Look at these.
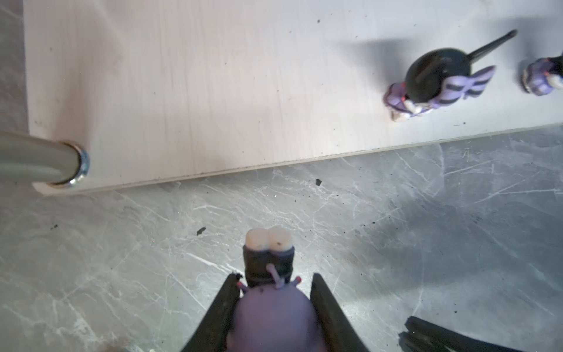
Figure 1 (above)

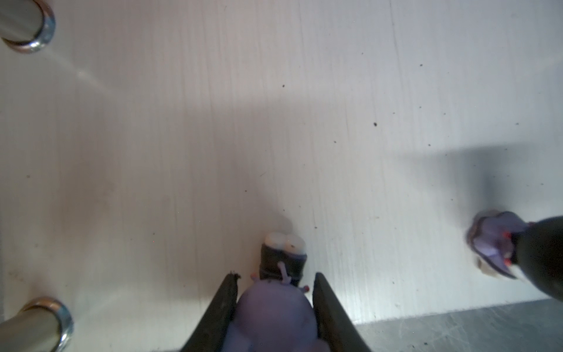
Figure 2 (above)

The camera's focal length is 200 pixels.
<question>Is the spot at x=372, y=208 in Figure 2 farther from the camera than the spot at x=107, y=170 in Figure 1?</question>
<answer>nope</answer>
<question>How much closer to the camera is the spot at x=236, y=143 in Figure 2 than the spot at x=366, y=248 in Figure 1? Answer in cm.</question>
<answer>10.5 centimetres</answer>
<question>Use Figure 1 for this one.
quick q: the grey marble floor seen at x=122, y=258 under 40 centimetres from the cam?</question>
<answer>yep</answer>
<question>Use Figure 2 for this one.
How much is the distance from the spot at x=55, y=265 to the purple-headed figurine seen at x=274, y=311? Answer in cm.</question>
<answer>about 12.7 centimetres</answer>
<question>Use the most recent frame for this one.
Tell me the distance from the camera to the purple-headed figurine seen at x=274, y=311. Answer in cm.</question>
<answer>about 6.7 centimetres</answer>
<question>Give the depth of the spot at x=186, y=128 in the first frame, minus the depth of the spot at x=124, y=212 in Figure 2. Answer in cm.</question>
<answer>3.3 centimetres</answer>
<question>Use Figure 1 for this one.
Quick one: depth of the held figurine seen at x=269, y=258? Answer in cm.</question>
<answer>about 8.3 centimetres</answer>
